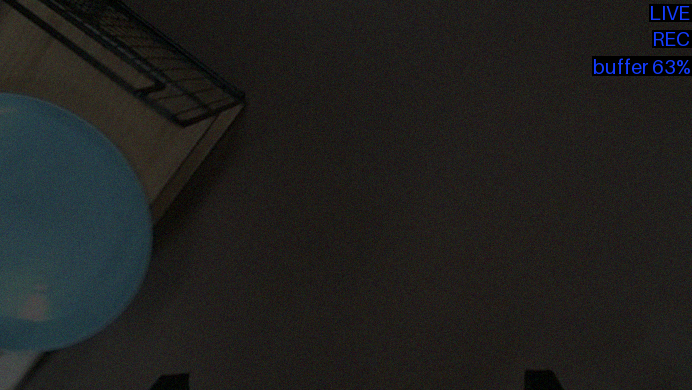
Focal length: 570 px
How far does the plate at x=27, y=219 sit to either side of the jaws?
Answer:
left by 25 centimeters
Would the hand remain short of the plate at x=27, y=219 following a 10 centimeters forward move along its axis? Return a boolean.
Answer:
true
